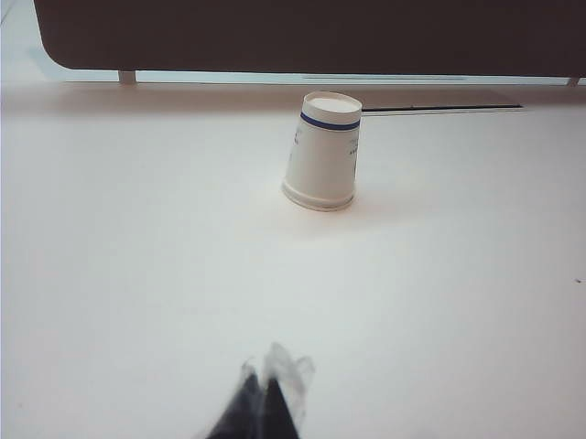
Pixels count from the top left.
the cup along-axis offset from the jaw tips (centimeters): 29.7
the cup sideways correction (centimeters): right: 2.5
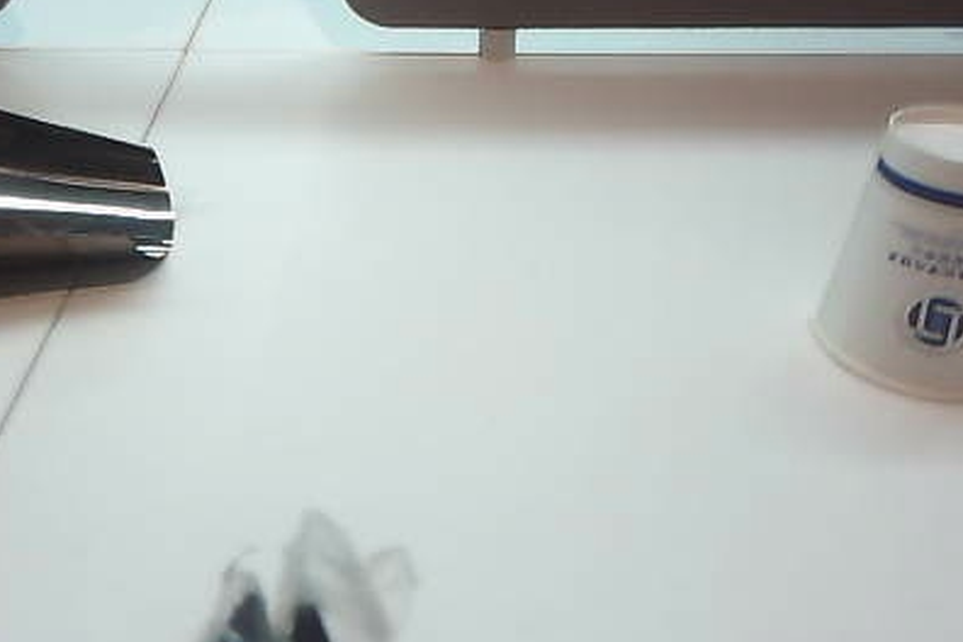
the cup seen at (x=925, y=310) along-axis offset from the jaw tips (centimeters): 24.9
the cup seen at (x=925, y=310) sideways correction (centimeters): right: 19.3
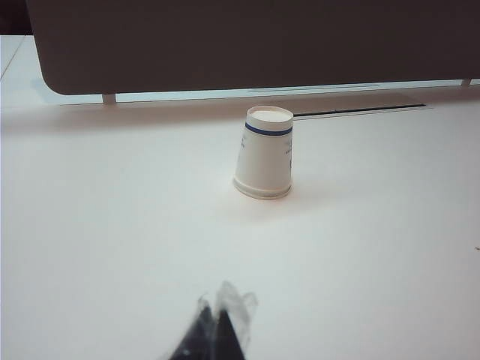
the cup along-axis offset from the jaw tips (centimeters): 29.1
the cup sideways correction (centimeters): right: 2.6
